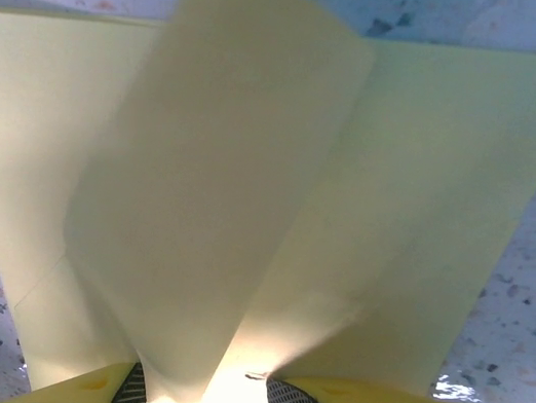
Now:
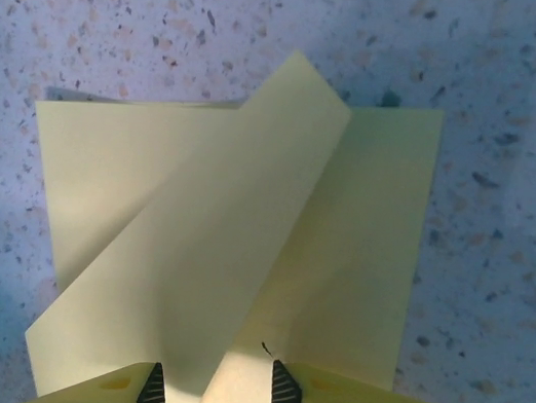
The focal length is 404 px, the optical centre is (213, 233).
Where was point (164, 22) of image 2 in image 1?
out of view
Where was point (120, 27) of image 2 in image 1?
out of view
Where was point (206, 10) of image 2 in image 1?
out of view
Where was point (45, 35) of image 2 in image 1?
out of view
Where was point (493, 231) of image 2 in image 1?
out of view
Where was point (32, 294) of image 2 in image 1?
out of view
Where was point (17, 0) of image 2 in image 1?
out of view
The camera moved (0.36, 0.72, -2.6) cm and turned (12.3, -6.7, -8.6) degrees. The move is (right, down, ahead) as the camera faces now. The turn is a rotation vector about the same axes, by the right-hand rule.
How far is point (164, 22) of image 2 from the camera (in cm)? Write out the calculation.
Same point in image 1: out of view, so can't triangulate
Depth ≈ 8.6 cm
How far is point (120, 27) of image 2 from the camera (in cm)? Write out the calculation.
Same point in image 1: out of view, so can't triangulate
Depth ≈ 9.1 cm
